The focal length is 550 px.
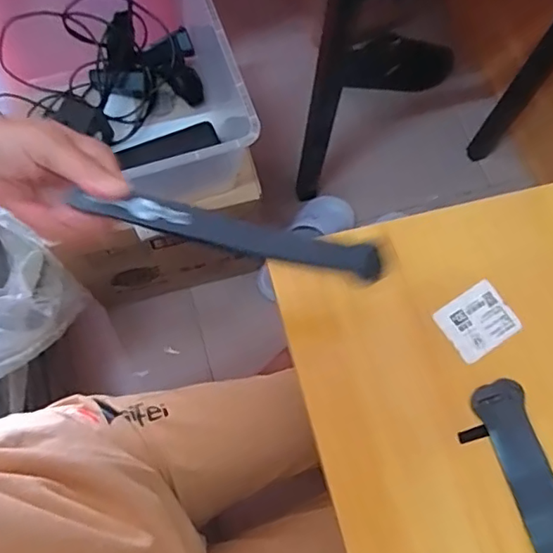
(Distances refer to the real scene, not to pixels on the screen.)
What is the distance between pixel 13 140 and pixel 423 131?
0.935 m

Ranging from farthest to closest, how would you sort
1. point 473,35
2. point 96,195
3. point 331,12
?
point 473,35 → point 331,12 → point 96,195

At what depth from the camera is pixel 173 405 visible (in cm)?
51.0

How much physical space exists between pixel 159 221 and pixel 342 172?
80.4cm

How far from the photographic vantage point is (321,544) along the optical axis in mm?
483

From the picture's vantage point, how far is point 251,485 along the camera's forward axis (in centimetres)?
50.9

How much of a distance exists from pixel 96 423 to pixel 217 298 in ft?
1.619

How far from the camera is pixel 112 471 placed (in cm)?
40.7

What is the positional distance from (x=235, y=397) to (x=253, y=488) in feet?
0.285

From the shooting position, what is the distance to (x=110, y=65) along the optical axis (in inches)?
28.18

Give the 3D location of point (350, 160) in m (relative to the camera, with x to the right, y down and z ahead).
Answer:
(0.147, -0.231, 1.085)

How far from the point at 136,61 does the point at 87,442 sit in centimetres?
50.4

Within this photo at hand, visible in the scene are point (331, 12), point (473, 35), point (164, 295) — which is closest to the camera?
point (331, 12)

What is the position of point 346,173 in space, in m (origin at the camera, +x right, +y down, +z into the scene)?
(0.138, -0.204, 1.081)

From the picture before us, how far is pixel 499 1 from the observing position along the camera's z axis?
3.414ft

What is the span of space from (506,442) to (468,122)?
0.831m

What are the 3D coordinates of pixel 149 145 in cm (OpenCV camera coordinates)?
(-16.3, -16.8, 70.0)

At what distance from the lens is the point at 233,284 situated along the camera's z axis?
97.1cm

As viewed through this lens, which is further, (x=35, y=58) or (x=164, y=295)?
(x=164, y=295)

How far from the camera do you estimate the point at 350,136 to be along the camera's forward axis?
109.4 centimetres

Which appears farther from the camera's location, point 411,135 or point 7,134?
point 411,135

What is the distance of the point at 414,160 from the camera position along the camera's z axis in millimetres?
1101

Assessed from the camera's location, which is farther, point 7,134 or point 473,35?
point 473,35
